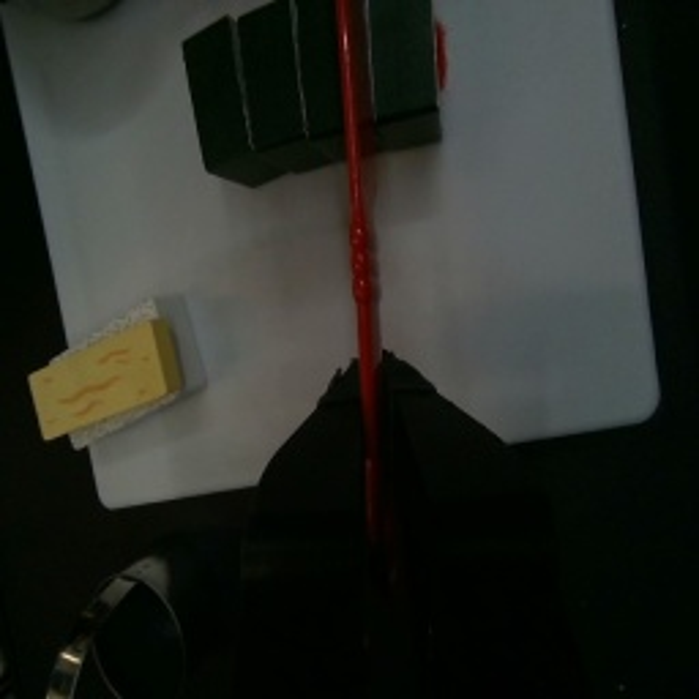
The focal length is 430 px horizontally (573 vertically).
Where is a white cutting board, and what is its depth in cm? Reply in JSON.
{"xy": [514, 274], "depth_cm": 16.4}
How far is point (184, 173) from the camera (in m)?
0.203
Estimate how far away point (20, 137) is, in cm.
23.2
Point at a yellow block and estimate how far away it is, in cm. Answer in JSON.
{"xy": [135, 367], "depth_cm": 17.4}
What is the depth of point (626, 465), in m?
0.158
